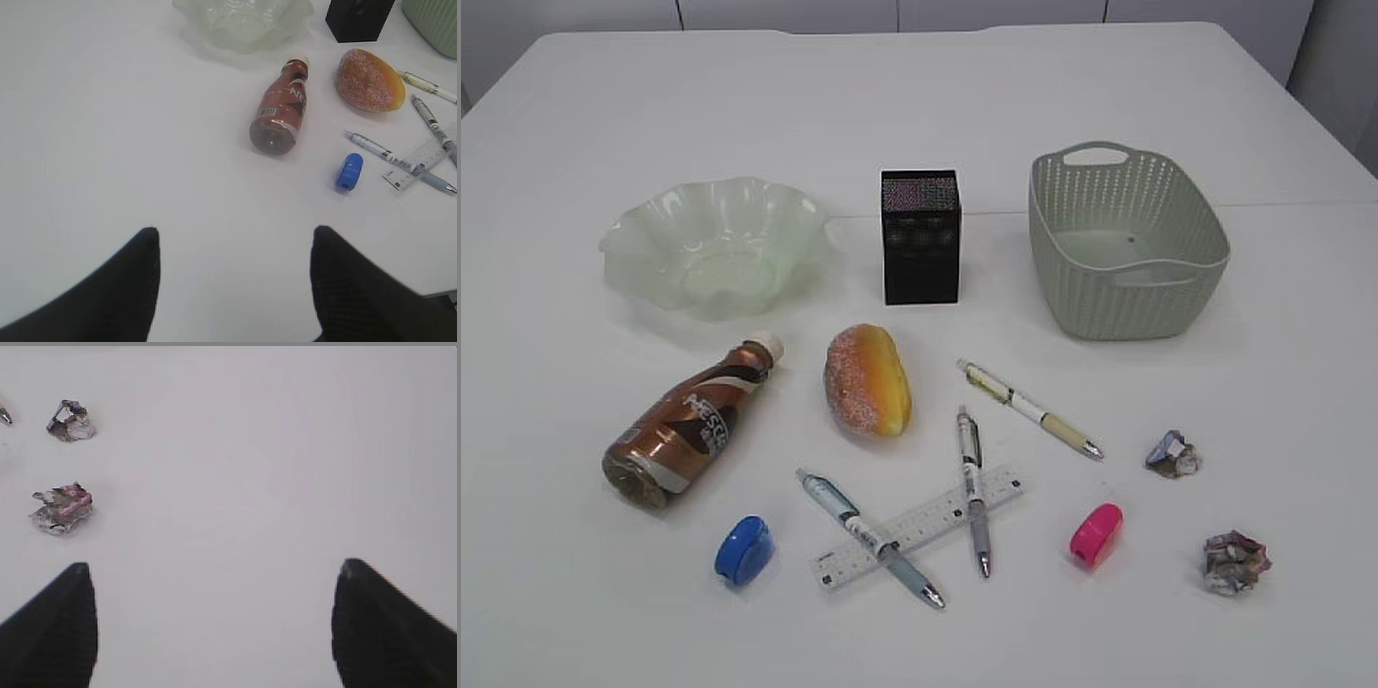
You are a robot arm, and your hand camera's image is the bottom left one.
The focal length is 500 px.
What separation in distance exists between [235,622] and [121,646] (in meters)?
0.077

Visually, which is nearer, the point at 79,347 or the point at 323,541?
the point at 323,541

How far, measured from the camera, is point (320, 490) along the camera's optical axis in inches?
16.24

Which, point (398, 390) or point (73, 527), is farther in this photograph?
point (398, 390)

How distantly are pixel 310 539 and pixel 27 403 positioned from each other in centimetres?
28.2

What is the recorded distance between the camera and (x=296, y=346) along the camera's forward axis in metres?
0.512

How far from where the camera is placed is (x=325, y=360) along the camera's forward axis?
1.648 feet

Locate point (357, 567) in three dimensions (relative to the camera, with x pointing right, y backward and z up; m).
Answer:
(0.029, -0.114, -0.011)

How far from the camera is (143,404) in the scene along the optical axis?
455mm

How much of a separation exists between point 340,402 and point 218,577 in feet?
0.713

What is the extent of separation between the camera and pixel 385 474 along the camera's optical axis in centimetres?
42.5

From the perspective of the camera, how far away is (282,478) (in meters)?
0.417

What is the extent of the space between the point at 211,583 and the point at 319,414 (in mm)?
198

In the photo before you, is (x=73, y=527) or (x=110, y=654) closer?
(x=110, y=654)

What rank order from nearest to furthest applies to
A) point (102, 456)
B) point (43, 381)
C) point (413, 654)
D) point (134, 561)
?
point (413, 654), point (134, 561), point (102, 456), point (43, 381)

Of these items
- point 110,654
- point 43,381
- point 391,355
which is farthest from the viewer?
point 391,355

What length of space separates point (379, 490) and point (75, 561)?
248mm

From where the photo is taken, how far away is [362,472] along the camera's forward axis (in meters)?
0.425

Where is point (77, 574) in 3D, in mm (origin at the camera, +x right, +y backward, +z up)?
(-33, -112, -12)

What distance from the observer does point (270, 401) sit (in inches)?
18.35

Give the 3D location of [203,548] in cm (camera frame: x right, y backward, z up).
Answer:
(-1.9, -37.7, -2.3)

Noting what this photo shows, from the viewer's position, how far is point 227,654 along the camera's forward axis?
1.105ft

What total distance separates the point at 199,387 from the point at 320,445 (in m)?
0.129
